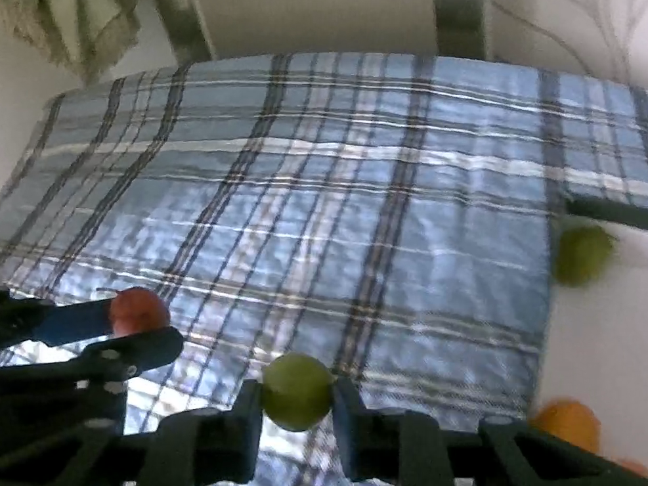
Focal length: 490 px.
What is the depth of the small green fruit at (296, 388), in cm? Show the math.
Real span: about 2.3 cm
Edge pixels: (294, 431), (299, 353)
Span in pixels = sqrt((299 - 294)^2 + (431 - 353)^2) = 78 px
Depth = focal length * real span / span in pixels = 490 * 2.3 / 78 = 14.4 cm
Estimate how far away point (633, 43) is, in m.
0.395
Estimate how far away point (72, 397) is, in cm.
14.4
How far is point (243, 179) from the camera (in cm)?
35.9
